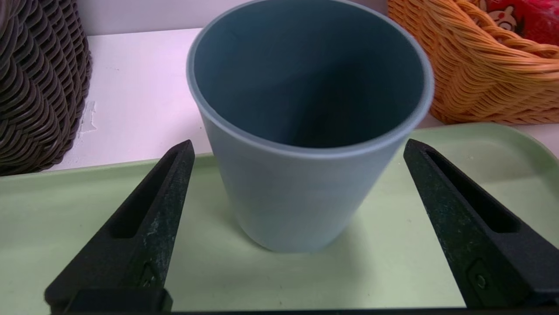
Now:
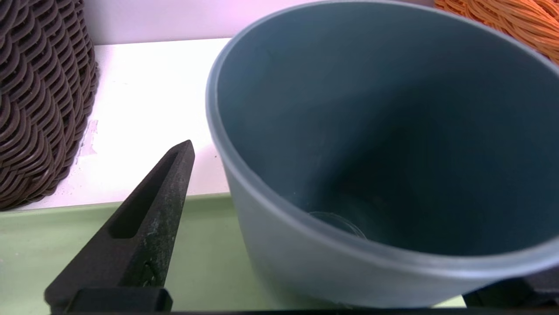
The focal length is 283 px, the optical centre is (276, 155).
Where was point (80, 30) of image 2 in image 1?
[76, 21]
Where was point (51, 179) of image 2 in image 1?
[59, 149]
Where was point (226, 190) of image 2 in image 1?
[209, 151]
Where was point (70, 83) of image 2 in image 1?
[70, 66]
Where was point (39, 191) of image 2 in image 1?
[49, 159]
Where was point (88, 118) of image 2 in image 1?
[85, 99]
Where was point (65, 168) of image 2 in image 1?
[70, 140]
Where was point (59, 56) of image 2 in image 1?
[61, 42]
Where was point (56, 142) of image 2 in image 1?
[62, 117]
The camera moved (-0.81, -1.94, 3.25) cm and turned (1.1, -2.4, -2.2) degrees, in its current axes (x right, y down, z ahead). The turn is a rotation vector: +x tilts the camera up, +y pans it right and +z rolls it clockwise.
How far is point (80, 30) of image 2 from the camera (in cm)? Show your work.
In image 1: (76, 21)
Lens distortion: small
With the camera's turn undone = (76, 21) rotated by (-1.1, 2.4, 2.2) degrees = (100, 24)
Disparity in x = 100 - 80 = 20 px
Pixels from centre = 100 - 276 = -176 px
Depth = (focal length * move right - pixels from centre * move ahead) / disparity = (283 * (-0.81) - (-176) * 3.25) / 20 = (-229.23 - (-572)) / 20 = 342.77 / 20 = 17.1 cm
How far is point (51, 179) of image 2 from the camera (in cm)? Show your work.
In image 1: (59, 149)
Lens distortion: small
With the camera's turn undone = (59, 149) rotated by (-1.1, 2.4, 2.2) degrees = (78, 147)
Disparity in y = 147 - 179 = -32 px
Pixels from centre = 147 - 155 = -8 px
Depth = (focal length * move down - pixels from centre * move ahead) / disparity = (283 * (-1.94) - (-8) * 3.25) / (-32) = (-549.02 - (-26)) / (-32) = -523.02 / (-32) = 16.3 cm
